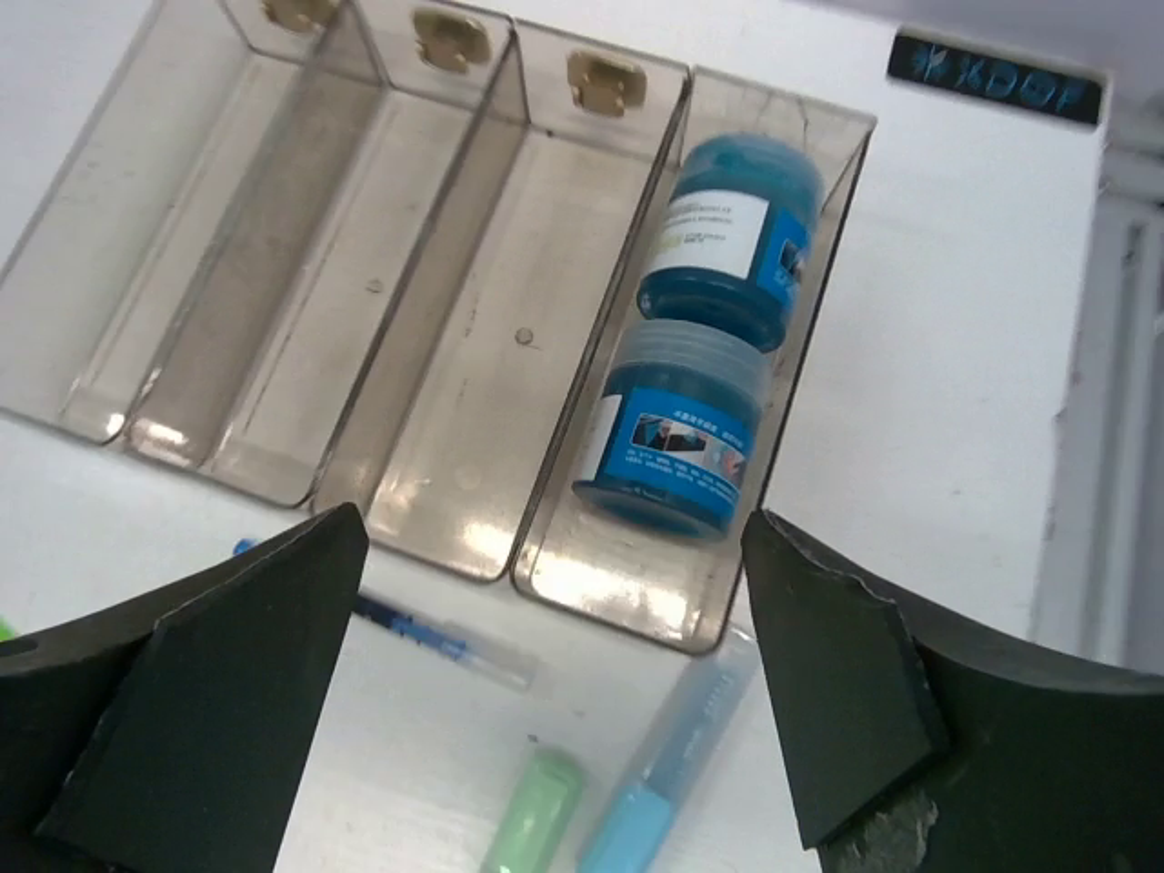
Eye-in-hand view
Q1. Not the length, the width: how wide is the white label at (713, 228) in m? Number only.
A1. 0.039

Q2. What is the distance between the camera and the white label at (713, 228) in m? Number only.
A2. 0.279

